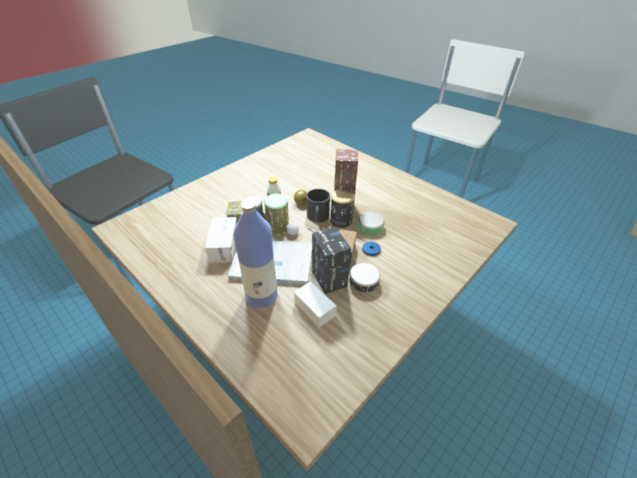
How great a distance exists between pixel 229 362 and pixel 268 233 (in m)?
0.316

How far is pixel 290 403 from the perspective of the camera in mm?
797

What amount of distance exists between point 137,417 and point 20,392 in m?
0.509

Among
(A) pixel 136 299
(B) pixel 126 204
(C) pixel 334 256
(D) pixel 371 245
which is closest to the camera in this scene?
(A) pixel 136 299

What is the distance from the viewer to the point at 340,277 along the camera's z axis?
99.6 centimetres

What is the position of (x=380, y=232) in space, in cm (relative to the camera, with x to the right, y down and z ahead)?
(19.9, -2.2, 119.8)

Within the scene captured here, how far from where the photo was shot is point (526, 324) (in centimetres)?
174.8

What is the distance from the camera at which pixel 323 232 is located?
981mm

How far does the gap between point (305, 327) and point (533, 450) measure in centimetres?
106.1

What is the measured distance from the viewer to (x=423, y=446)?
135.4cm

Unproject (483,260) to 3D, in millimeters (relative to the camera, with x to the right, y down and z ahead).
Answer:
(499, 66, 1119)

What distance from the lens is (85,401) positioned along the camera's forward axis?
145.9cm

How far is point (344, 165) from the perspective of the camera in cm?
114.6

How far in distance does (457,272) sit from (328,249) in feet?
1.361

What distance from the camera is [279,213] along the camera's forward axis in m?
1.139

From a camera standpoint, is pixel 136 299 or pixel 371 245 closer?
pixel 136 299

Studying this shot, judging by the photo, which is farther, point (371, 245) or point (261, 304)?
point (371, 245)
